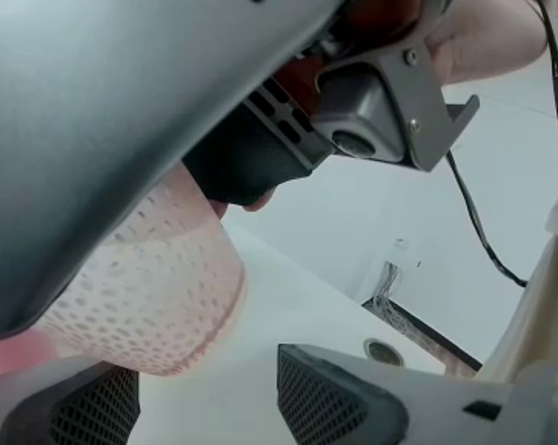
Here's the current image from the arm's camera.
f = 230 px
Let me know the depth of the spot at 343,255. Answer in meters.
The spot at 343,255 has a depth from the camera of 1.473 m.
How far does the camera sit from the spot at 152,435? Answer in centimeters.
From the viewpoint of this photo, the spot at 152,435 is 11.1 cm away.
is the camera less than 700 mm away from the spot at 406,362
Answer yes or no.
yes
